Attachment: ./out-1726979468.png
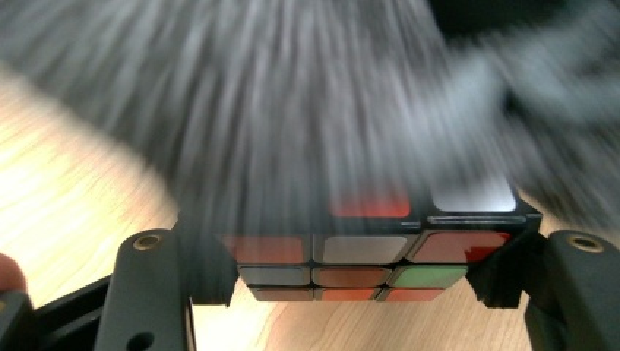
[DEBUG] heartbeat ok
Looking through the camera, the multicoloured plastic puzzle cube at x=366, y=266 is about 8.4cm away.
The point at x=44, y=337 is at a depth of 6.2cm.
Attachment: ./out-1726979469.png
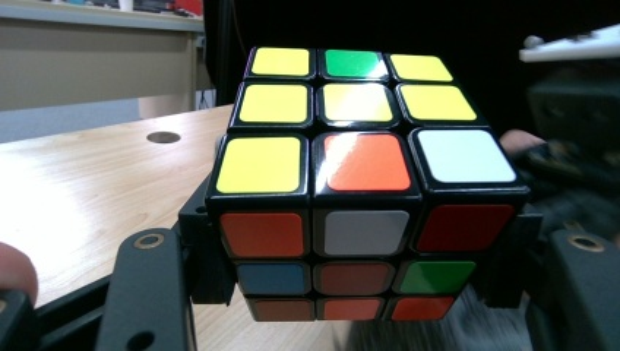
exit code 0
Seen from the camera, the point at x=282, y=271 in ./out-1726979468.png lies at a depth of 8.6cm.
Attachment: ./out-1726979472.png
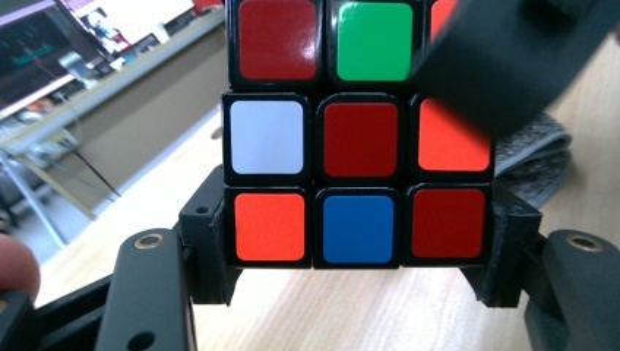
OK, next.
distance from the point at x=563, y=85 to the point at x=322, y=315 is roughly 16.9cm
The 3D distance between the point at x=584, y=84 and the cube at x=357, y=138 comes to 27.0cm.
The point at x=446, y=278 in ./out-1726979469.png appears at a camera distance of 8.2cm.
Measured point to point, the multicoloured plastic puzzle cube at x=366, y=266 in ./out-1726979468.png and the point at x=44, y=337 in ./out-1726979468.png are 7.1cm apart.
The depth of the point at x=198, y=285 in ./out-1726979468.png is 7.9cm.
